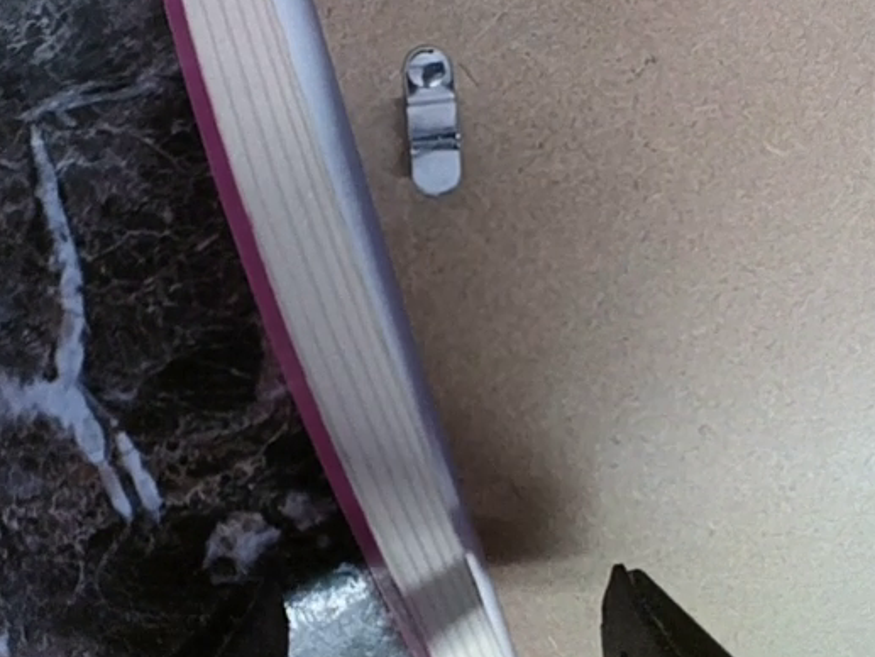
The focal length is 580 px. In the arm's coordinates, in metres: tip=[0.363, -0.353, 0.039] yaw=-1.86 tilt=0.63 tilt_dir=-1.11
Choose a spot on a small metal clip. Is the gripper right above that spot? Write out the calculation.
Small metal clip: at (425, 71)
Spot straight below the gripper: (404, 568)
Offset right in the picture ~ 0.005 m
Offset up in the picture ~ 0.098 m
Picture right, in the arm's axes = (cos(yaw), sin(yaw)) = (cos(-1.86), sin(-1.86)) = (-0.285, -0.958)
Picture up, in the arm's axes = (-sin(yaw), cos(yaw)) = (0.958, -0.285)
Move = offset right * picture right + offset up * picture up = 0.005 * (-0.285, -0.958) + 0.098 * (0.958, -0.285) = (0.092, -0.033) m
New position = tip + move = (0.363, -0.353) + (0.092, -0.033) = (0.455, -0.386) m
Distance to move = sqrt(0.092**2 + (-0.033)**2) = 0.098 m
Lined up (within 0.02 m)? 0.098 >= 0.02, so no
